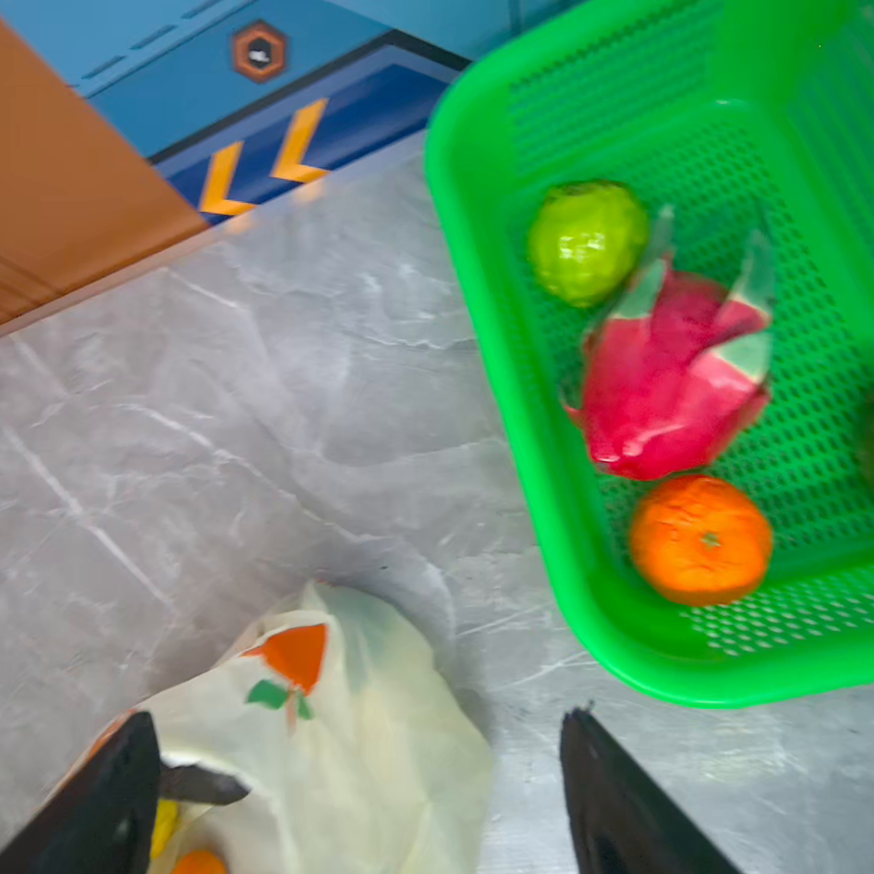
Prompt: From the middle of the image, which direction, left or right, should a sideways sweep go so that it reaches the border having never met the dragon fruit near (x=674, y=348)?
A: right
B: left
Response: B

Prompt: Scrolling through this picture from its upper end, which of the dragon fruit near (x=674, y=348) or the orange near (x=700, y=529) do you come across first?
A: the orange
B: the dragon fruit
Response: B

